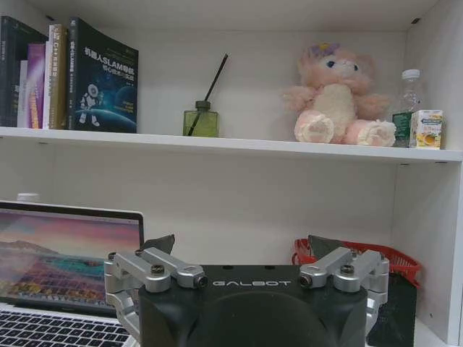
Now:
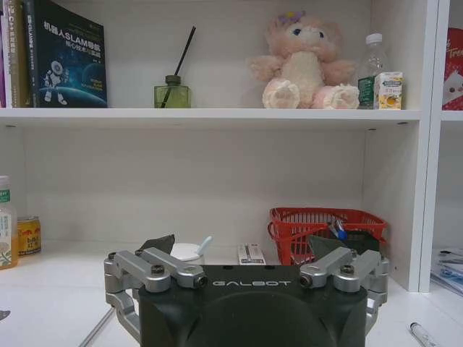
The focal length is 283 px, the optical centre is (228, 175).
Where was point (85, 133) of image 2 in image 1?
[112, 152]
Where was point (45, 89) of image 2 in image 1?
[80, 111]
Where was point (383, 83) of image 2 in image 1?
[422, 121]
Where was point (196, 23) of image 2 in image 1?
[230, 52]
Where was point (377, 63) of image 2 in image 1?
[413, 99]
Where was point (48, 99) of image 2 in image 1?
[83, 121]
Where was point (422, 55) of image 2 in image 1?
out of view
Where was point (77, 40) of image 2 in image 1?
[113, 64]
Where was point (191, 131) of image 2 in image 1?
[217, 156]
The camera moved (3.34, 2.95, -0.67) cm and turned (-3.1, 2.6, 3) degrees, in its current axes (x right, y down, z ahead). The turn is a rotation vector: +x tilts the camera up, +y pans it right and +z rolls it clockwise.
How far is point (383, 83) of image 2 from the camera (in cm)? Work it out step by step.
Same point in image 1: (422, 121)
Lens distortion: small
Without the rotation = (422, 121) rotated by (3.1, -2.6, -3) degrees = (403, 97)
Disparity in x = 403 - 383 = 20 px
Pixels from centre = 403 - 228 = 175 px
Depth = (focal length · move right - pixels from centre · move ahead) / disparity = (283 · 3.34 - 175 · (-0.67)) / 20 = (945.22 - (-117.25)) / 20 = 1062.47 / 20 = 53.1 cm
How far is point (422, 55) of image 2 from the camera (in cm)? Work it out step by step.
Same point in image 1: out of view, so can't triangulate
Depth ≈ 49.8 cm
